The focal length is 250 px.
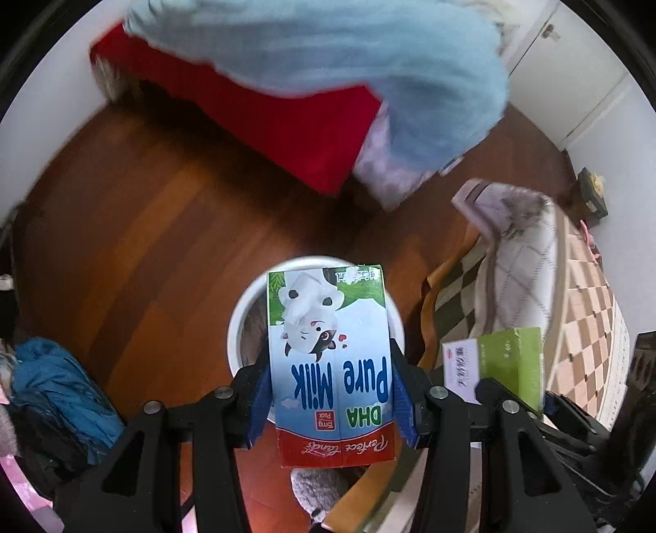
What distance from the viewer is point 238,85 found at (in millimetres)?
435

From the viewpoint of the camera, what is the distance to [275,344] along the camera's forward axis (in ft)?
0.310

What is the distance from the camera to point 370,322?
0.097 meters

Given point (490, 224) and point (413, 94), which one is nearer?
point (413, 94)

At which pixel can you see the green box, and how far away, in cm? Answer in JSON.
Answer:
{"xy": [509, 361], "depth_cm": 12.8}

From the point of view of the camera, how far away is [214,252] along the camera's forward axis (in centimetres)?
62.6

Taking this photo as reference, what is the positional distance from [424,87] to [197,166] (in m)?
0.731

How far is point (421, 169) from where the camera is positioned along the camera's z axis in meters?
0.376

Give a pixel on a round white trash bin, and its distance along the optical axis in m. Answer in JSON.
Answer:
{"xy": [242, 320], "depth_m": 0.326}

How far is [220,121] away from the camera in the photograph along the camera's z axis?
23.78 inches

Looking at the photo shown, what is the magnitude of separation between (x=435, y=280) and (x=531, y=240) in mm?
348

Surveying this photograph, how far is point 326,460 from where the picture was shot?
8.4 cm

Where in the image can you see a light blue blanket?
(349, 53)

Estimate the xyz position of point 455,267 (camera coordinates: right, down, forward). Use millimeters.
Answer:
(314, -26, 576)

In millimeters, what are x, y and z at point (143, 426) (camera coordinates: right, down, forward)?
(-57, 45, 50)

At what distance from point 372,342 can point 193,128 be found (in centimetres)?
103.2

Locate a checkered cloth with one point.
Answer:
(586,308)

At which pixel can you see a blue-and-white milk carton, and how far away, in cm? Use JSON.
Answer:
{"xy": [328, 361], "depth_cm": 9.3}

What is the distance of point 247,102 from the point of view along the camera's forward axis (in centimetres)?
48.1

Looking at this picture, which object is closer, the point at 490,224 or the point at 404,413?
the point at 404,413

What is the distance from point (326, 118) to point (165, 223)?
1.780 ft

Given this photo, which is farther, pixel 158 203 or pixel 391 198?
pixel 158 203
